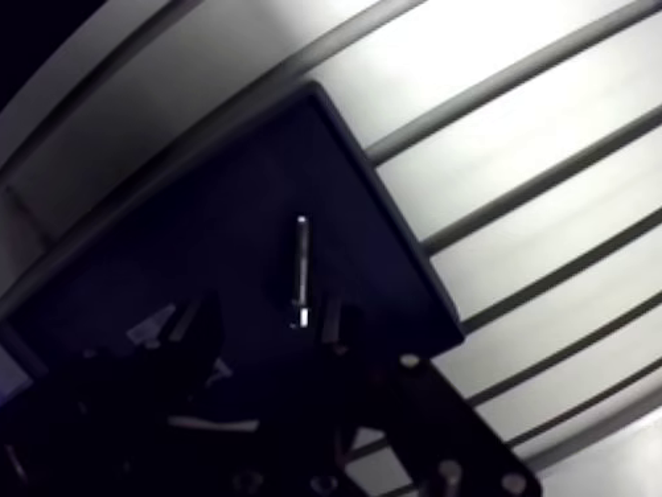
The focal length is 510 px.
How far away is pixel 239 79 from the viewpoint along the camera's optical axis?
198mm

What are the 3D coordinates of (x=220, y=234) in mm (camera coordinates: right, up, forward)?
(-49, 6, 222)

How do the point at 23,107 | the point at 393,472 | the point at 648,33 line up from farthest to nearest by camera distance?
1. the point at 393,472
2. the point at 23,107
3. the point at 648,33

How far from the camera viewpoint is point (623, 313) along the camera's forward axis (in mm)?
242

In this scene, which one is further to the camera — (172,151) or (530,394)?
(530,394)

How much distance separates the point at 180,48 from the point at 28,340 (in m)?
0.168

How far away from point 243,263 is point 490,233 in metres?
0.114

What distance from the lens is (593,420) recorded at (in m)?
0.280

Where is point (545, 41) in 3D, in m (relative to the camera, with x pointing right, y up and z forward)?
(0.088, 0.087, 0.185)

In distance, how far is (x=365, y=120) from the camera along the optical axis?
20.5 centimetres

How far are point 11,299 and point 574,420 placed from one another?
1.152 feet

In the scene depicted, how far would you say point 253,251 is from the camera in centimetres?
22.6

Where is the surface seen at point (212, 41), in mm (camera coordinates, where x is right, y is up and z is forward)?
(-49, 85, 191)

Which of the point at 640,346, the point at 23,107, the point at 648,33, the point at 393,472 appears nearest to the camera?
the point at 648,33

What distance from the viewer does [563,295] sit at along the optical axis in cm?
23.9

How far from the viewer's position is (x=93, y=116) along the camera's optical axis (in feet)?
0.673

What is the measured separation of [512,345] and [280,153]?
6.07 inches

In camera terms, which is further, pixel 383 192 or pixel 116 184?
pixel 116 184

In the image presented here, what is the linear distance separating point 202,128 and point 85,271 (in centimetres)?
9.4

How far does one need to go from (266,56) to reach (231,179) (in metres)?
0.054

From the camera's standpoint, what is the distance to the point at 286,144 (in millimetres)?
204

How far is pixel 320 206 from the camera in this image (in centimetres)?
21.5

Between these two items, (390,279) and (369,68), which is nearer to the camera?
(369,68)
